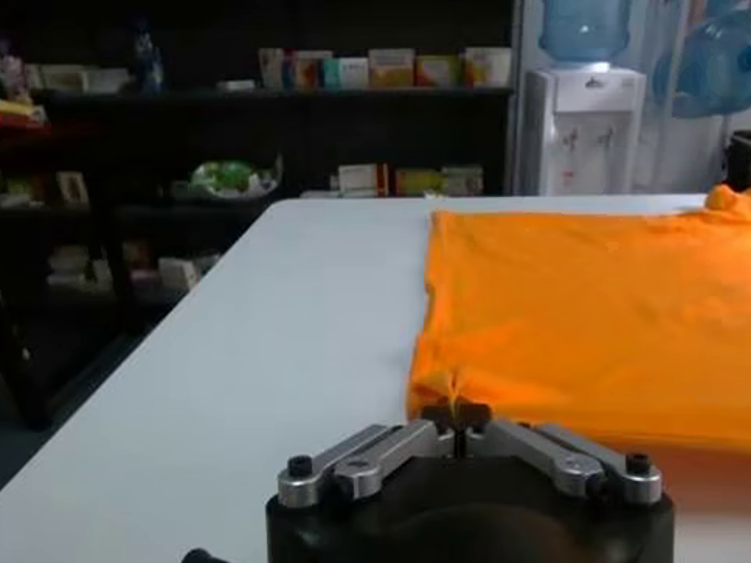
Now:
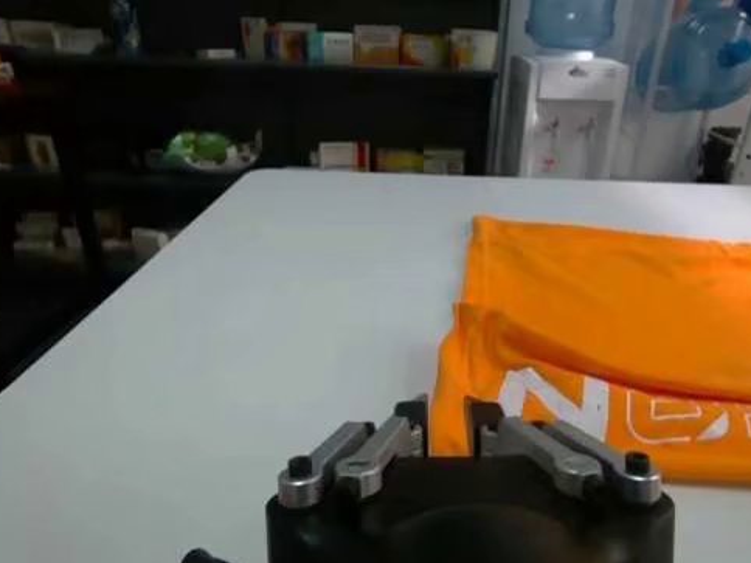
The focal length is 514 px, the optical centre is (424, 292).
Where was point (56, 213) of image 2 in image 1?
[86, 246]
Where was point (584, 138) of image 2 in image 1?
[603, 149]
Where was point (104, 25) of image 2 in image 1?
[129, 64]
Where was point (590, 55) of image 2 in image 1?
[606, 65]
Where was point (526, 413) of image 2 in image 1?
hidden
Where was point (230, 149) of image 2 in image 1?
[252, 177]
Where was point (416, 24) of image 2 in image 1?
[431, 44]
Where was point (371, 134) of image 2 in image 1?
[390, 155]
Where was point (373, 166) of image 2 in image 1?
[392, 187]
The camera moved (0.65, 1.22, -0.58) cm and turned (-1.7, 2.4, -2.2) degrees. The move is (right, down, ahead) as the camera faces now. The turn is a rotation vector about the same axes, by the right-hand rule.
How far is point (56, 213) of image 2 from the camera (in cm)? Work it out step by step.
In image 1: (86, 246)
Lens distortion: small
Corrected for the turn = (86, 246) rotated by (1.7, -2.4, 2.2) degrees = (55, 215)
Disparity in y = 215 - 213 = 2 px, too small to triangulate
Estimated depth ≈ 198.7 cm
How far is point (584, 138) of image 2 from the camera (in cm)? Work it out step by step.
In image 1: (603, 149)
Lens distortion: small
Corrected for the turn = (603, 149) rotated by (1.7, -2.4, 2.2) degrees = (586, 141)
Disparity in y = 141 - 138 = 3 px, too small to triangulate
Estimated depth ≈ 157.1 cm
